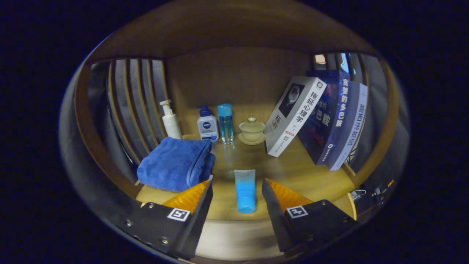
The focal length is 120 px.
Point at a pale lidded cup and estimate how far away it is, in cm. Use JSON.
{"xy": [251, 131], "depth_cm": 33.5}
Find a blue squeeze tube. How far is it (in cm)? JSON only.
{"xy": [245, 190], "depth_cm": 19.4}
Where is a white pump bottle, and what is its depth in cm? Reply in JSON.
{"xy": [170, 121], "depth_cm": 31.8}
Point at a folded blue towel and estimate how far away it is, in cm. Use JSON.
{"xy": [176, 164], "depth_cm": 21.6}
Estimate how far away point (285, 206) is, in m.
0.075
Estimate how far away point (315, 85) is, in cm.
19.6
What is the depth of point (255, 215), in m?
0.166
